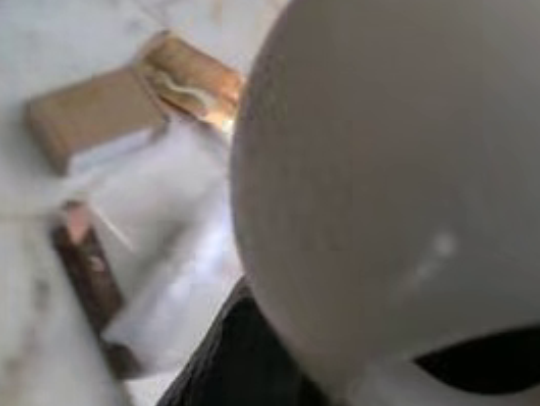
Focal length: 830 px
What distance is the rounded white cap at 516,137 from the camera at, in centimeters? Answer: The rounded white cap at 516,137 sits about 5.1 cm away.
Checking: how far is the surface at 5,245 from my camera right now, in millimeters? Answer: The camera is 831 mm from the surface at 5,245.
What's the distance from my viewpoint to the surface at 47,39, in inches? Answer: It's 37.2 in away.
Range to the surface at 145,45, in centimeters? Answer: It's about 97.6 cm away.
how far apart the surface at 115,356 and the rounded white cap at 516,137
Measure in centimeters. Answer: ~77.9 cm
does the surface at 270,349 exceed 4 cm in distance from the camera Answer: Yes.
